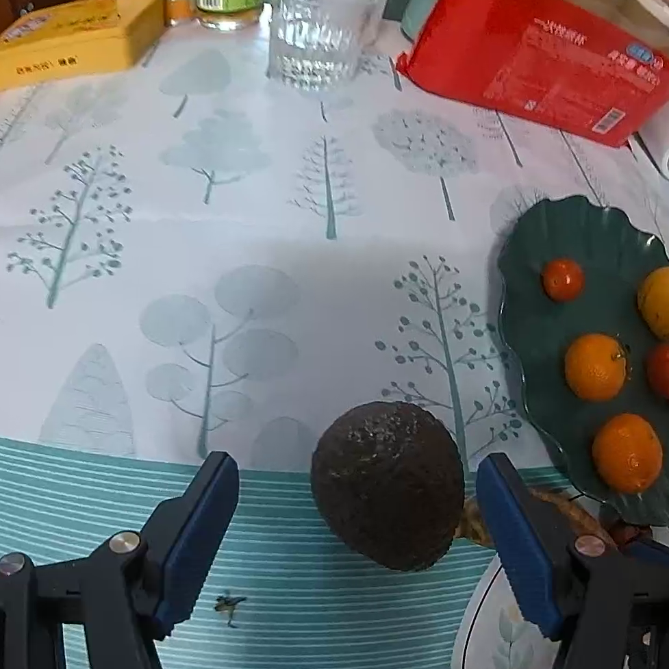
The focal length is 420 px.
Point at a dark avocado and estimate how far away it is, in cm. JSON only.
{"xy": [387, 476], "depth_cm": 13.8}
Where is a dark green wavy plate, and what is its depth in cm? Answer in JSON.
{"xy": [615, 254], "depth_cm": 28.3}
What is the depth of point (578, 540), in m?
0.074
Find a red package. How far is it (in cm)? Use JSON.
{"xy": [543, 59], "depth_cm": 27.2}
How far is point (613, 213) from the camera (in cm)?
28.2
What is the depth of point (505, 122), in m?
0.342
